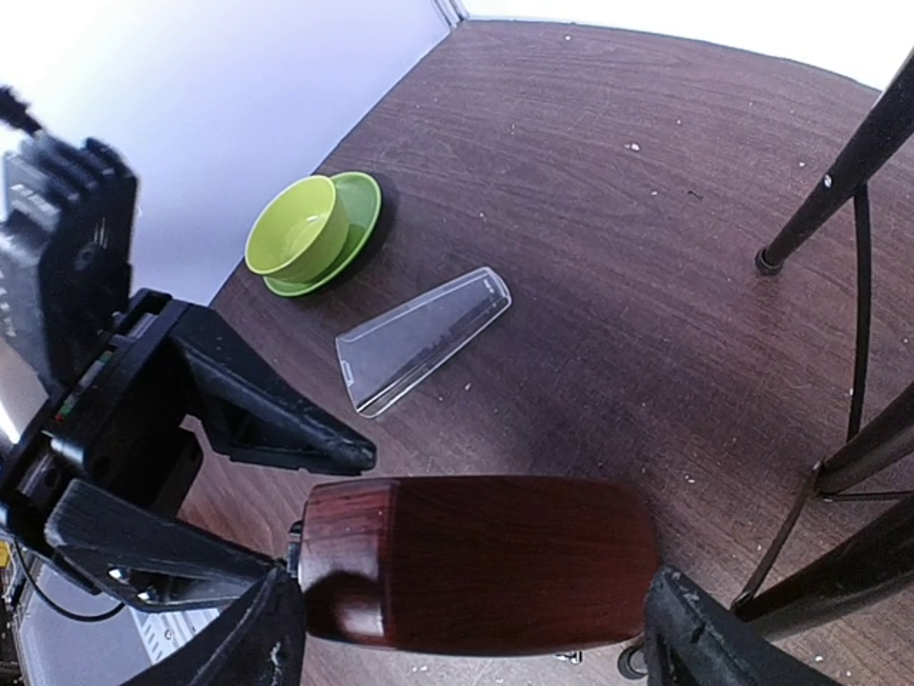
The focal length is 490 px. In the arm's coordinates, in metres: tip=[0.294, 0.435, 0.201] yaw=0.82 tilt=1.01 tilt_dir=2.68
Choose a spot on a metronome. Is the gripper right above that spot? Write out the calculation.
Metronome: at (486, 558)
Spot straight below the gripper: (508, 598)
Error right in the picture ~ -0.004 m
Error up in the picture ~ 0.010 m
Picture right, in the arm's axes = (cos(yaw), sin(yaw)) = (cos(0.82), sin(0.82)) = (0.682, 0.731)
Picture up, in the arm's axes = (-sin(yaw), cos(yaw)) = (-0.731, 0.682)
Move = error right * picture right + error up * picture up = -0.004 * (0.682, 0.731) + 0.010 * (-0.731, 0.682) = (-0.010, 0.004) m
Goal = tip + move = (0.294, 0.435) + (-0.010, 0.004) = (0.284, 0.439) m
Distance to move = sqrt((-0.010)**2 + 0.004**2) = 0.011 m
Lined up (within 0.02 m)? 0.011 < 0.02, so yes
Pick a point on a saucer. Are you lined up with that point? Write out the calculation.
Saucer: at (366, 209)
Spot straight below the gripper: (508, 598)
Error right in the picture ~ -0.176 m
Error up in the picture ~ 0.337 m
Picture right, in the arm's axes = (cos(yaw), sin(yaw)) = (cos(0.82), sin(0.82)) = (0.682, 0.731)
Picture up, in the arm's axes = (-sin(yaw), cos(yaw)) = (-0.731, 0.682)
Move = error right * picture right + error up * picture up = -0.176 * (0.682, 0.731) + 0.337 * (-0.731, 0.682) = (-0.366, 0.101) m
Goal = tip + move = (0.294, 0.435) + (-0.366, 0.101) = (-0.072, 0.536) m
Distance to move = sqrt((-0.366)**2 + 0.101**2) = 0.380 m
Lined up (within 0.02 m)? 0.380 >= 0.02, so no
